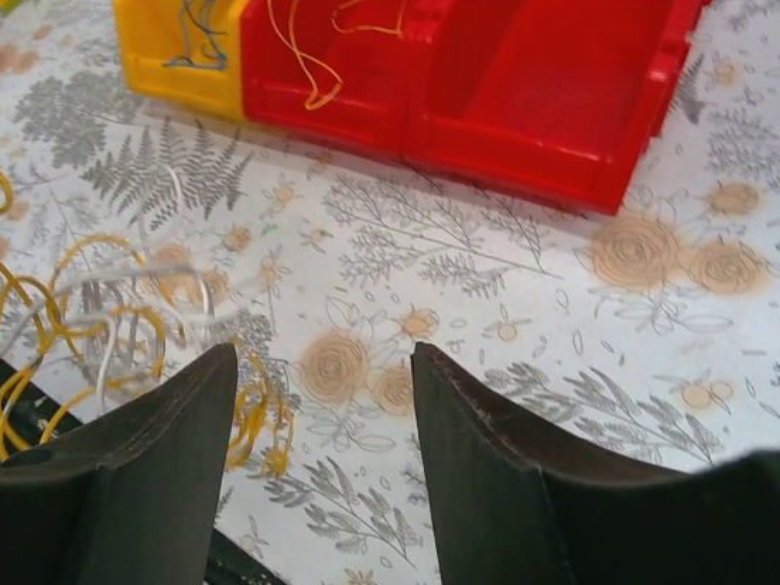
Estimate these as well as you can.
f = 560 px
The straight-line distance between the gripper tips and the floral table cover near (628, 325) is 20 centimetres.
Horizontally, the yellow bin near (204, 81) is offset from the gripper to the left.
Along where the gripper points, the separation between its tips and the yellow bin near (204, 81) is 28 centimetres.
